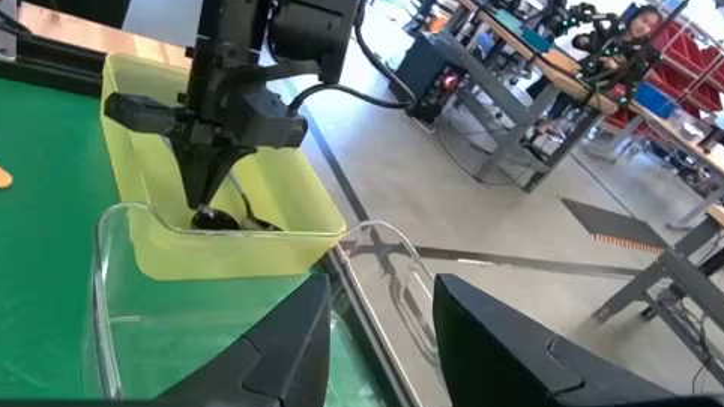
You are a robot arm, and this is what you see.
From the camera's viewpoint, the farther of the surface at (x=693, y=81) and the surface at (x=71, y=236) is the surface at (x=693, y=81).
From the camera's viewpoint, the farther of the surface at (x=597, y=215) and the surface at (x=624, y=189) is the surface at (x=624, y=189).
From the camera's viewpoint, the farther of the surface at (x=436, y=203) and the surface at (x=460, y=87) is the surface at (x=460, y=87).
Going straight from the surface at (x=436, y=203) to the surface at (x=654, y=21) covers 2.14 m.
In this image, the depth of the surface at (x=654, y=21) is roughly 3.41 m.
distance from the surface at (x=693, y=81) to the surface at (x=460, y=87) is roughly 2.83 m
